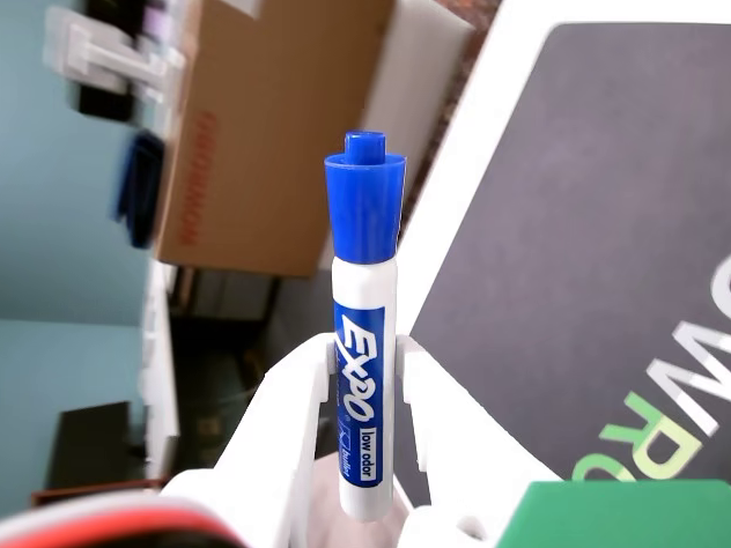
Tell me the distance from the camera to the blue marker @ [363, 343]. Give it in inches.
5
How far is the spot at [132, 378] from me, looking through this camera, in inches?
89
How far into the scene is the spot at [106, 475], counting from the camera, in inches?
50
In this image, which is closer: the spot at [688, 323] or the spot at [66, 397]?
spot at [688, 323]
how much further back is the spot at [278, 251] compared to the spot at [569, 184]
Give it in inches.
19
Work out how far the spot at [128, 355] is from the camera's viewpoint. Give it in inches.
94
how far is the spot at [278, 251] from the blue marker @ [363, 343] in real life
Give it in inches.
26
